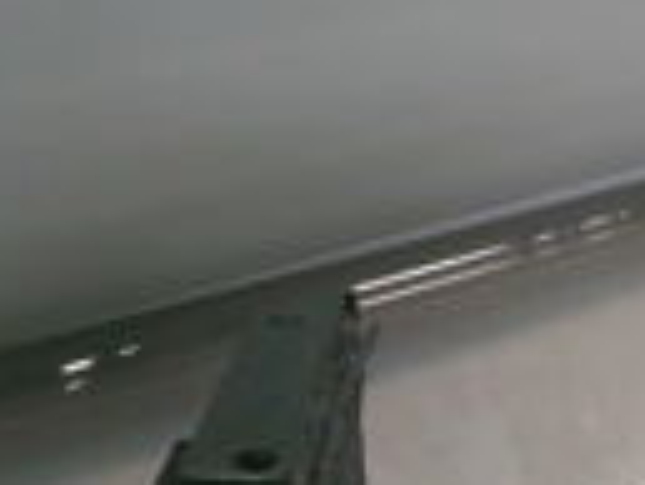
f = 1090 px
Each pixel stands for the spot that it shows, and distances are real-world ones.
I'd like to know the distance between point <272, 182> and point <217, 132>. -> 0.6 inches
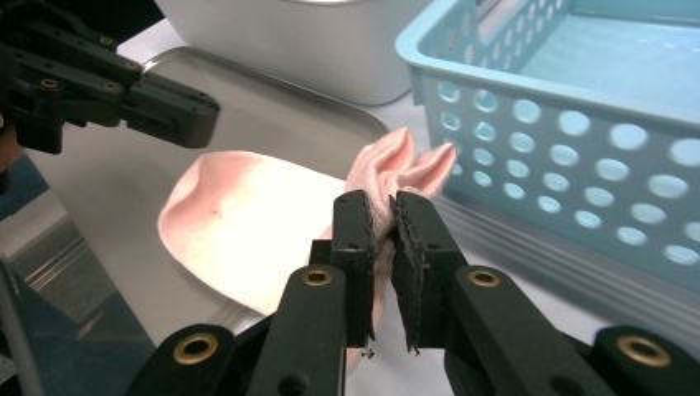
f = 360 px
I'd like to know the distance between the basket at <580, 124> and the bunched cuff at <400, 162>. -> 2.3 inches
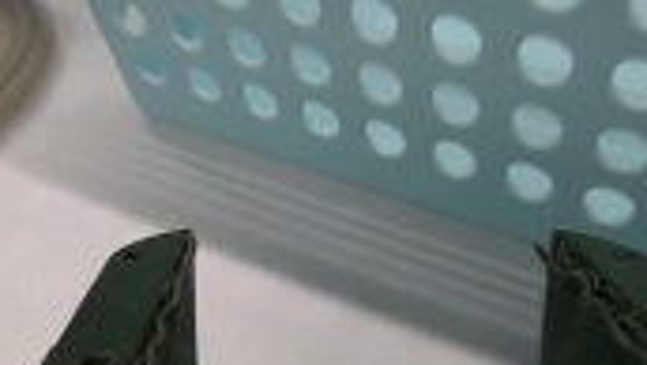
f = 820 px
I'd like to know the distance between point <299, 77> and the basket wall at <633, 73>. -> 2.6 inches
